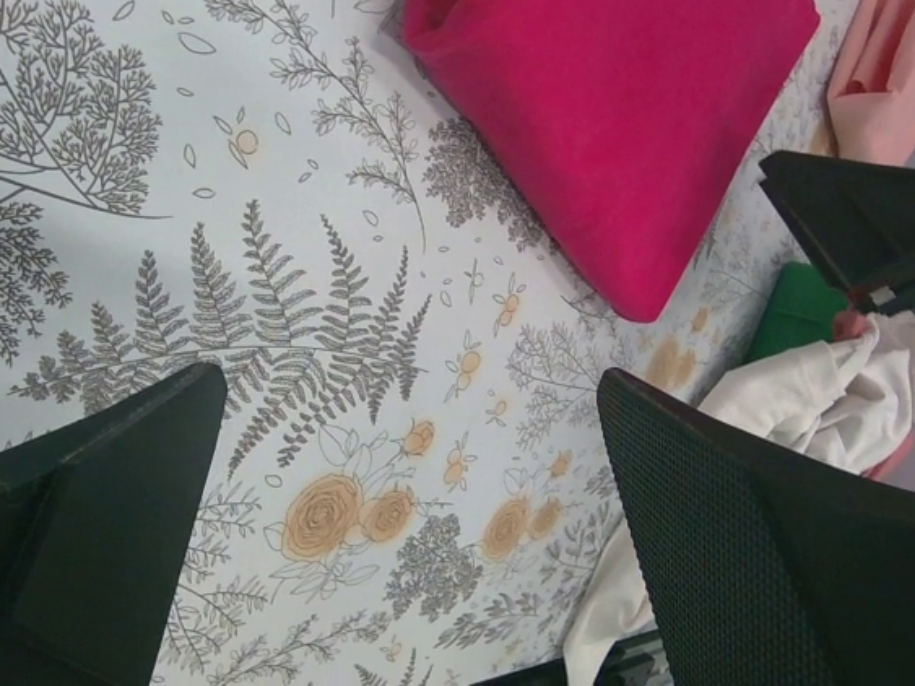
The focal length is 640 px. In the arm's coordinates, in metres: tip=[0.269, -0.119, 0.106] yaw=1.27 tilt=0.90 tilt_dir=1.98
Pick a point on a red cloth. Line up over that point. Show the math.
Red cloth: at (616, 44)
Where the gripper would land: (221, 289)
Error right in the picture ≈ 0.156 m
Error up in the picture ≈ 0.080 m
Picture right, in the arm's axes = (cos(yaw), sin(yaw)) = (cos(1.27), sin(1.27)) = (0.296, 0.955)
Picture up, in the arm's axes = (-sin(yaw), cos(yaw)) = (-0.955, 0.296)
Move = error right × picture right + error up × picture up = 0.156 × (0.296, 0.955) + 0.080 × (-0.955, 0.296) = (-0.030, 0.173) m
New position = tip + move = (0.269, -0.119) + (-0.030, 0.173) = (0.239, 0.054) m
Length of the move = √((-0.030)² + 0.173²) = 0.176 m
Lined up before moving (within 0.02 m)? 0.176 ≥ 0.02, so no
